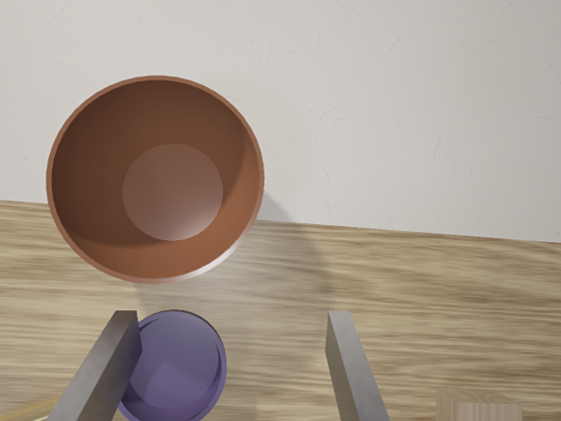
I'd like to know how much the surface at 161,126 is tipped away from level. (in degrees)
57
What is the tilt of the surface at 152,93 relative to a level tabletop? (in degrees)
80
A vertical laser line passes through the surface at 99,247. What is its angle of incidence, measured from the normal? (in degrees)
75
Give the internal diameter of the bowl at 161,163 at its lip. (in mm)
81
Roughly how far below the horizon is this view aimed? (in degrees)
79
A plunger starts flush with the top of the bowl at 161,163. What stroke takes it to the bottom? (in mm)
38
